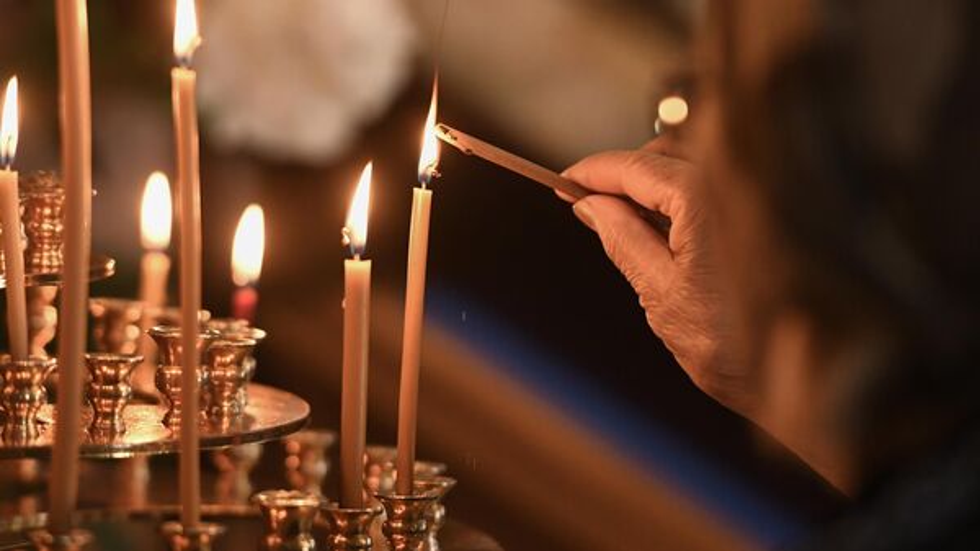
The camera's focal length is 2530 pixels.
How long is the candle holder cup located at column 175, row 367 physically?
a) 0.03 m
b) 0.07 m
c) 0.02 m
d) 0.04 m
d
What's the z-distance of the lit candle located at column 415, row 300 from the camera?
a) 0.30 m
b) 1.95 m
c) 0.56 m
d) 1.05 m
d
